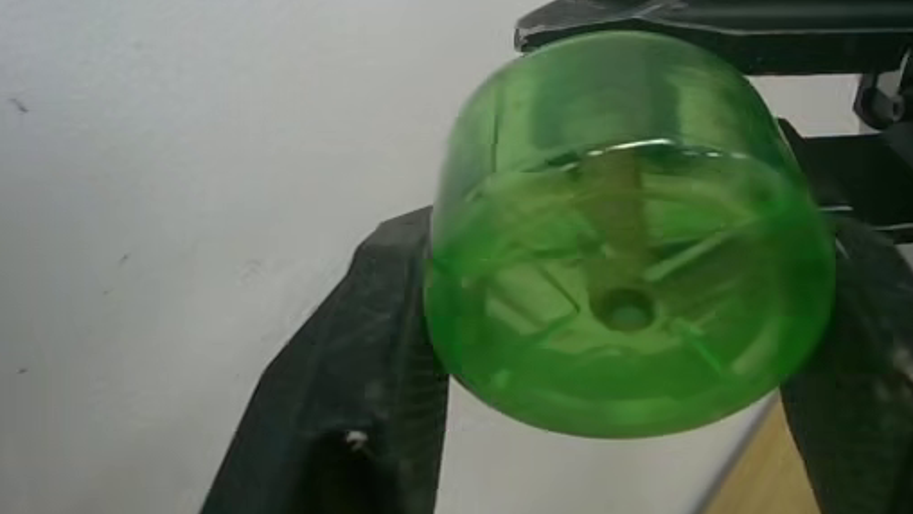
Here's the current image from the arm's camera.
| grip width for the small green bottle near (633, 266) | 3.7 centimetres |
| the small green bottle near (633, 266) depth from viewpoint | 6.6 centimetres |
